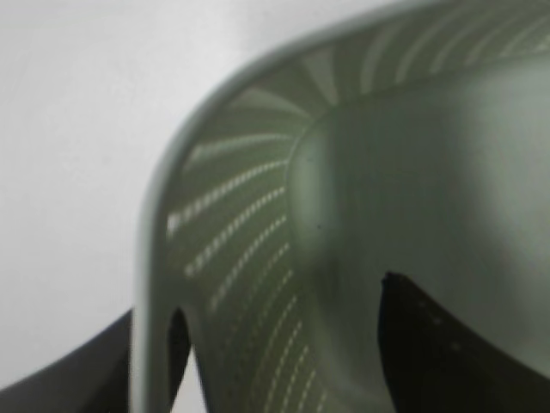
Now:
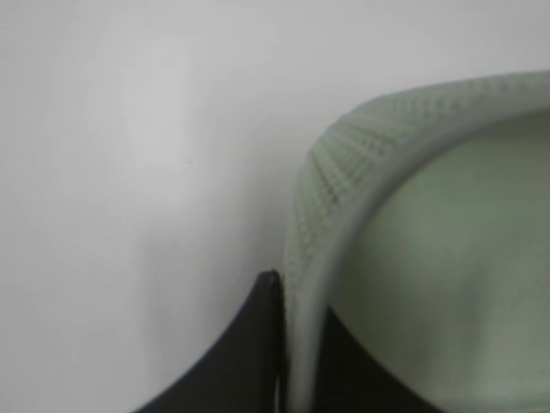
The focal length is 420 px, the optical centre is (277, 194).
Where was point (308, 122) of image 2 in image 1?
out of view
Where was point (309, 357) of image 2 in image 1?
on the gripper
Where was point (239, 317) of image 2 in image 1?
on the gripper
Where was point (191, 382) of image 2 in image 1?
on the gripper
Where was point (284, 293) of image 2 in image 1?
on the gripper
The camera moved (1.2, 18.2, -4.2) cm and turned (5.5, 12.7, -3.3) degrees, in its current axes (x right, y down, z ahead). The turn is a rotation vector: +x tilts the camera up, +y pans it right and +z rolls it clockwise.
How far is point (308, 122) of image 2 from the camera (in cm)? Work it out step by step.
Same point in image 1: out of view, so can't triangulate
Estimated depth ≈ 21.0 cm
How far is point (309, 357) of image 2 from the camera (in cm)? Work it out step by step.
Same point in image 1: it moves with the camera, so can't triangulate
Estimated depth ≈ 7.8 cm
